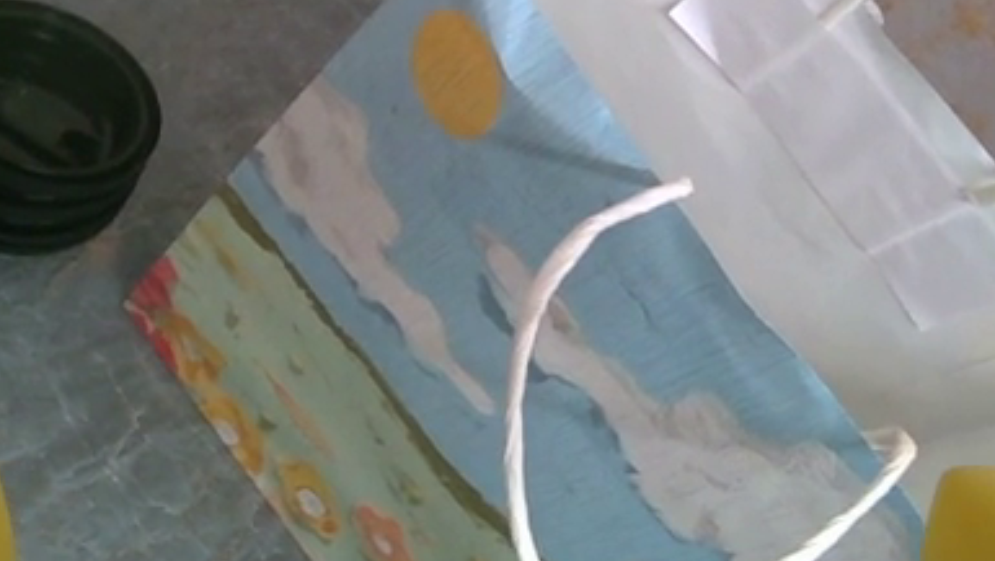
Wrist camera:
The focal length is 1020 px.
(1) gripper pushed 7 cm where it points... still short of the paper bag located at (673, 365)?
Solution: yes
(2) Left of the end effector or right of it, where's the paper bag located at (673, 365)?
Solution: right
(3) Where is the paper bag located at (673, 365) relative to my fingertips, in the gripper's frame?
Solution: right by 4.6 cm / down by 7.3 cm / forward by 11.4 cm
